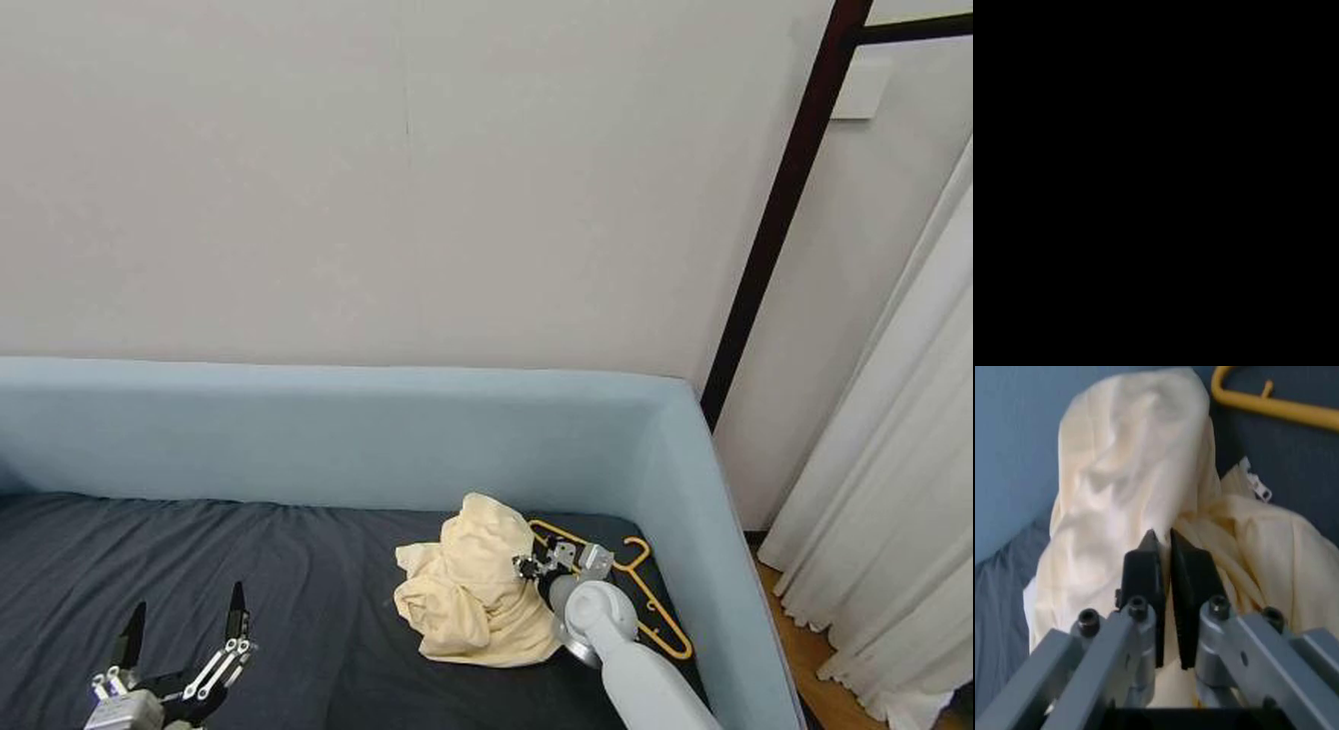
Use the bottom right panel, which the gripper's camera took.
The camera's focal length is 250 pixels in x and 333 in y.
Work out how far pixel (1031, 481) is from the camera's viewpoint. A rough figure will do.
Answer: 48 centimeters
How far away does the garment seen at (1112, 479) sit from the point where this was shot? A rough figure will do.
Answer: 20 centimeters
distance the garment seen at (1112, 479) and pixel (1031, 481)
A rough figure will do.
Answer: 36 centimeters
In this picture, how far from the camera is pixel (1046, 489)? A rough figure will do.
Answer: 50 centimeters
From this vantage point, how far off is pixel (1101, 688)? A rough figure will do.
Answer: 6 centimeters
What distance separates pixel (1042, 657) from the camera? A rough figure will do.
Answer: 7 centimeters
